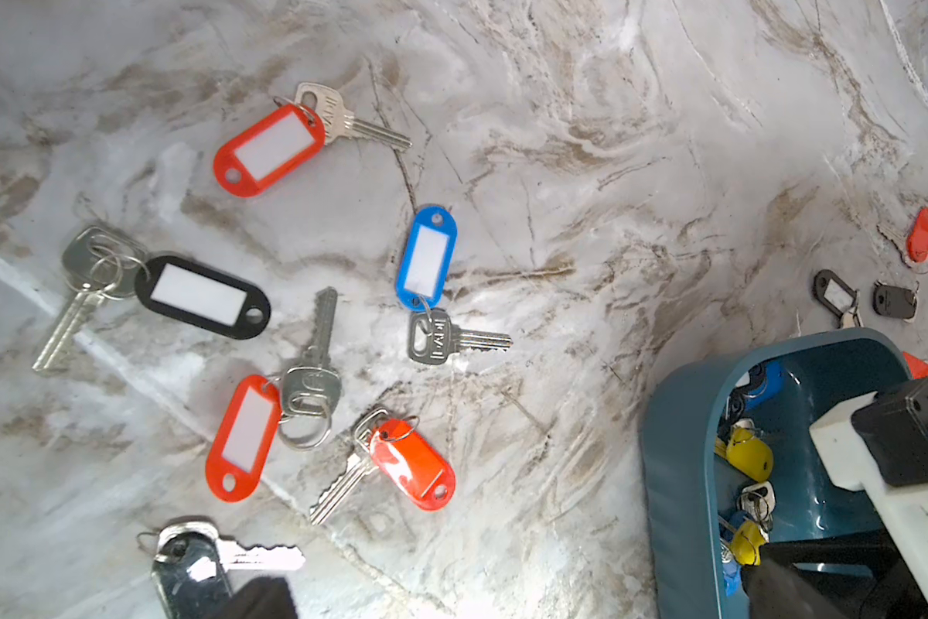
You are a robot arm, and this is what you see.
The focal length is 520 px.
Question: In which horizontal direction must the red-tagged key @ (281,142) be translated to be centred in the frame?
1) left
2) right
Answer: 2

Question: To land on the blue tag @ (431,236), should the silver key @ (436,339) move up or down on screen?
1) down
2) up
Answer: 2

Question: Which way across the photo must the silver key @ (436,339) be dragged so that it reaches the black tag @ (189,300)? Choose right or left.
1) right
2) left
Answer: 2

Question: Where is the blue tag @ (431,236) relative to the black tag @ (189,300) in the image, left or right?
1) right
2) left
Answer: 1

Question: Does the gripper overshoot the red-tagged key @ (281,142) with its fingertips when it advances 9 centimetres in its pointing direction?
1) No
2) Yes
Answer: 1

